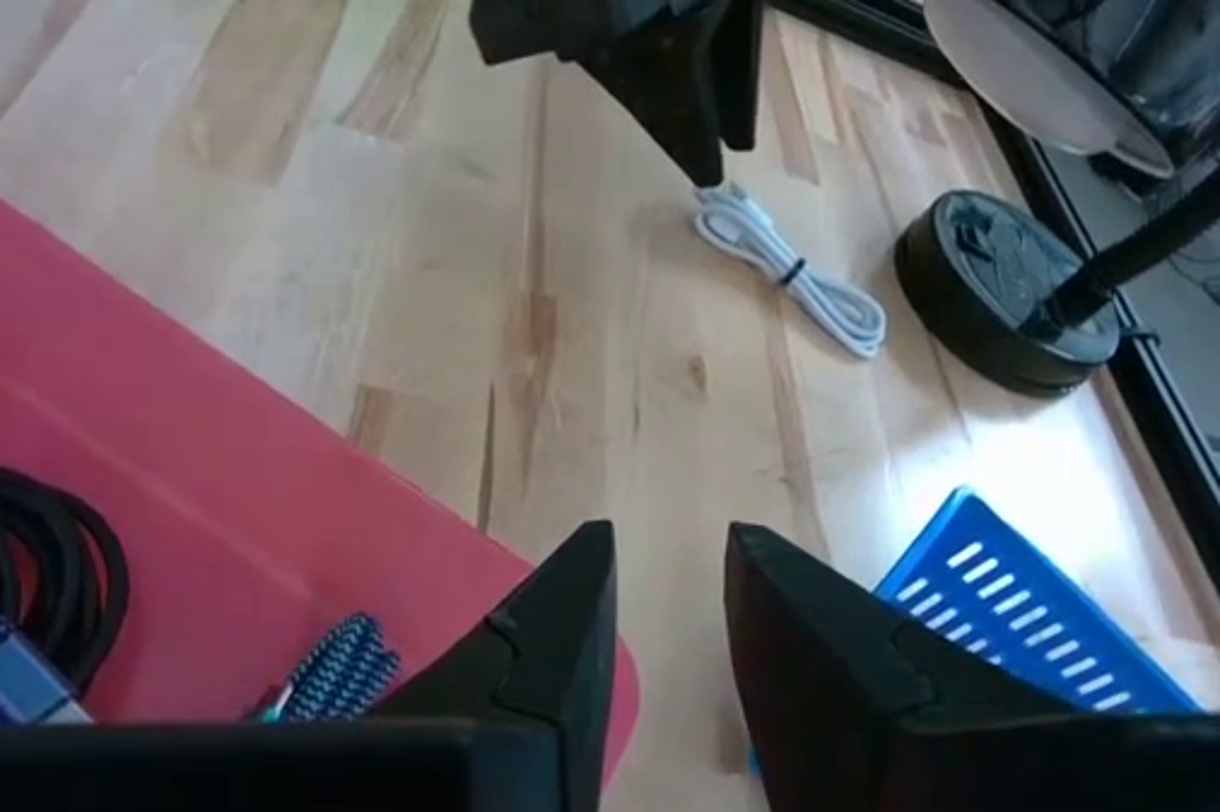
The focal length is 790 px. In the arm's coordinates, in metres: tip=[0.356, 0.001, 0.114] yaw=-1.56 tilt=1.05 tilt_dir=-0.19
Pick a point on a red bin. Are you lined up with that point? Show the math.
Red bin: pixel (136, 410)
Spot straight below the gripper: (488, 780)
Offset right in the picture ≈ -0.105 m
Offset up in the picture ≈ 0.072 m
Picture right, in the arm's axes = (cos(yaw), sin(yaw)) = (cos(-1.56), sin(-1.56)) = (0.011, -1.000)
Picture up, in the arm's axes = (-sin(yaw), cos(yaw)) = (1.000, 0.011)
Move = offset right * picture right + offset up * picture up = -0.105 * (0.011, -1.000) + 0.072 * (1.000, 0.011) = (0.071, 0.106) m
New position = tip + move = (0.356, 0.001) + (0.071, 0.106) = (0.427, 0.107) m
Length of the move = sqrt(0.071^2 + 0.106^2) = 0.128 m
Lined up (within 0.02 m)? 0.128 >= 0.02, so no
